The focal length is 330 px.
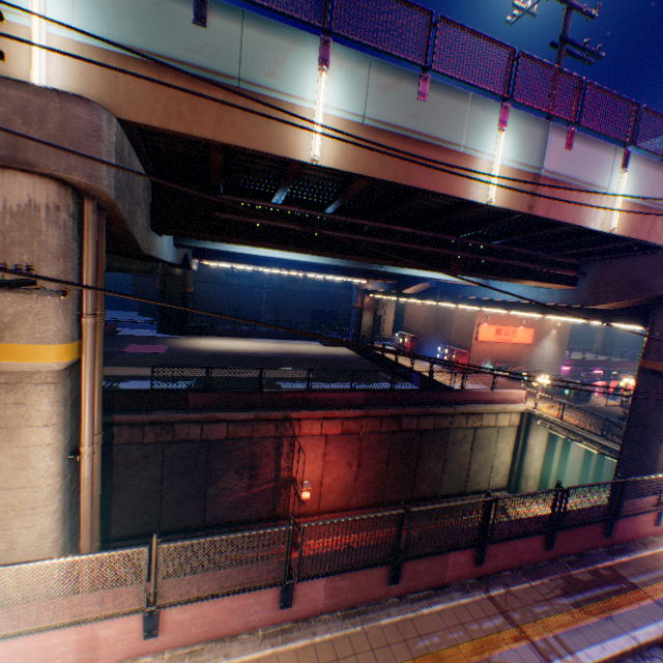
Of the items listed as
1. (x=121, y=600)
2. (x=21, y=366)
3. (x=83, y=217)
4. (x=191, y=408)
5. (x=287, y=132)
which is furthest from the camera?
(x=191, y=408)

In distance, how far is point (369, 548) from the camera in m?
7.32

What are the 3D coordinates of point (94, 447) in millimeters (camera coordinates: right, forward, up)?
(-4839, 6777, -2361)

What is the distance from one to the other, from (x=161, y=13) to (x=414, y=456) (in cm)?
2114

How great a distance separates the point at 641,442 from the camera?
43.6 ft

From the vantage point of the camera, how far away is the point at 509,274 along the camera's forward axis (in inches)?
556

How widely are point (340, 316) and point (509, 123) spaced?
144ft

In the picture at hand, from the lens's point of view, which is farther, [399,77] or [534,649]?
[399,77]

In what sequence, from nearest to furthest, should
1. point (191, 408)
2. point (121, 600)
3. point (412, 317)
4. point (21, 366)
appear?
point (121, 600)
point (21, 366)
point (191, 408)
point (412, 317)

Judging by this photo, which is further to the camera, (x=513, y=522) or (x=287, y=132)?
(x=513, y=522)

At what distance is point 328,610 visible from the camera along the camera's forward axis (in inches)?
268

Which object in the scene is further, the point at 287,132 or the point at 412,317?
the point at 412,317

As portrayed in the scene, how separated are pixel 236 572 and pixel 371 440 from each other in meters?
13.4

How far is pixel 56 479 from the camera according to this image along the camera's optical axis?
627cm

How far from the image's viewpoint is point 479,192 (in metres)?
9.00

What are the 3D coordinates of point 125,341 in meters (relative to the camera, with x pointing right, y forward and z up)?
(-18.12, 29.22, -0.87)

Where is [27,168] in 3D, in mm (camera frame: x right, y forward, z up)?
(-4840, 5277, 2597)

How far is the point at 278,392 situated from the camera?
668 inches

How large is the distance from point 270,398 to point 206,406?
3.07 m

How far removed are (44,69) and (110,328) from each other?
31001mm

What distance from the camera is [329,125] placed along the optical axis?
7.48m

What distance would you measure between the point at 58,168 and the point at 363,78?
6.38 m

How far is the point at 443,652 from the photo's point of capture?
20.6 ft
